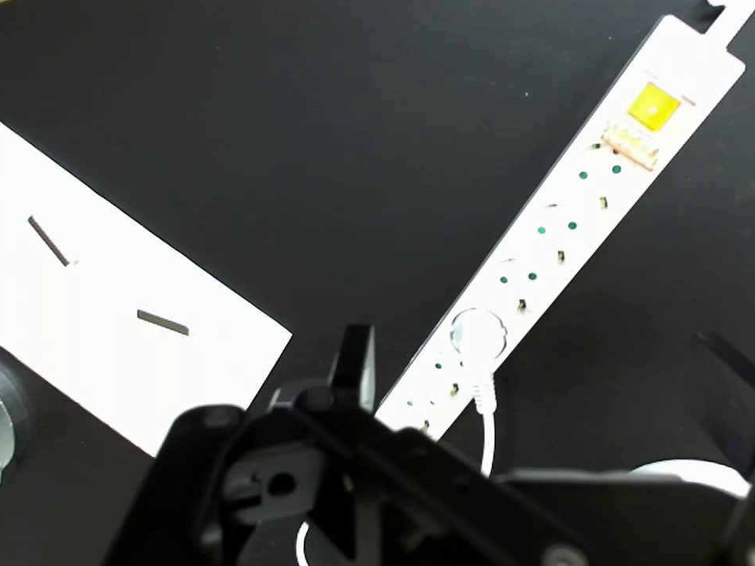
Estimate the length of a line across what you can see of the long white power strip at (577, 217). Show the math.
Physical span ≈ 5.3 cm
Edges: (539, 186), (605, 239)
Span in the image = √((605 - 539)² + (239 - 186)²) = 85 px
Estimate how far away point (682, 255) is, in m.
0.38
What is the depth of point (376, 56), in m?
0.38
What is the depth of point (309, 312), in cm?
46.8
